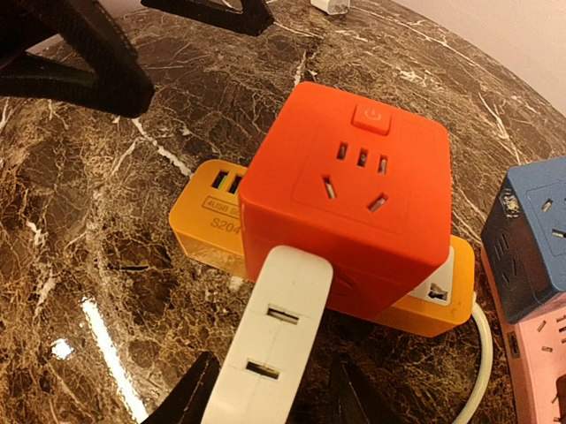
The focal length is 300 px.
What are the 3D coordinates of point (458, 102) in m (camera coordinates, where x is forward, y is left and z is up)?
(0.267, -0.195, 0.118)

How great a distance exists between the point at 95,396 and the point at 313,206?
147mm

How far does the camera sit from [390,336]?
0.14m

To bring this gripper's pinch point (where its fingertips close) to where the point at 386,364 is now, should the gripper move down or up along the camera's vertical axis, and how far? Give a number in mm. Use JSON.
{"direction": "down", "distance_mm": 26}

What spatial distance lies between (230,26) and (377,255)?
0.13 meters

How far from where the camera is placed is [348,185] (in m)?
0.08

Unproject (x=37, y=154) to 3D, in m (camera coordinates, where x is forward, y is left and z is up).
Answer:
(0.208, 0.210, 0.052)

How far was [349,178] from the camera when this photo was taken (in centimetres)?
8.1

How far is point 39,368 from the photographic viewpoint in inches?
4.73

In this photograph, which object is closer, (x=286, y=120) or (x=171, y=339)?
(x=286, y=120)

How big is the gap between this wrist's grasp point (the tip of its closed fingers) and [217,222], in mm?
74

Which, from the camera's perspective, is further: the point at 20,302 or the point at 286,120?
the point at 20,302

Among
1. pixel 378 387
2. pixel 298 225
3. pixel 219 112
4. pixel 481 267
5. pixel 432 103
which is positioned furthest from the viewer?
pixel 432 103

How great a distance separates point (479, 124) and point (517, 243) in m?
0.21

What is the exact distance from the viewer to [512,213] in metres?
0.10

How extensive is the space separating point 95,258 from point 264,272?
0.14 metres

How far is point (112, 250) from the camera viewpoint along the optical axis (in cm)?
16.5

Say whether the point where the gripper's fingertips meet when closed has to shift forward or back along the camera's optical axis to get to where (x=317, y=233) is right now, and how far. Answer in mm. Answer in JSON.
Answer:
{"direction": "back", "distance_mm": 18}

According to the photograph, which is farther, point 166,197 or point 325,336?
point 166,197

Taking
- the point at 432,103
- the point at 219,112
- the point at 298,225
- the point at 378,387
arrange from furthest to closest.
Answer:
the point at 432,103 > the point at 219,112 > the point at 378,387 > the point at 298,225

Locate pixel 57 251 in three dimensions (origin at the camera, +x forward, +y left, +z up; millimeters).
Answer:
(161, 141, -25)

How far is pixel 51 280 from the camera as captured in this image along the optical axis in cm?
15.0

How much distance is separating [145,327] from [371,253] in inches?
4.92

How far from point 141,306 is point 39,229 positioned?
104 millimetres

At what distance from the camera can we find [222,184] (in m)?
0.15

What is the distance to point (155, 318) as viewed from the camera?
14.5cm

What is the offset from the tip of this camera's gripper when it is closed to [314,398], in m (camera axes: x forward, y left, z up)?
(0.033, -0.019, -0.038)
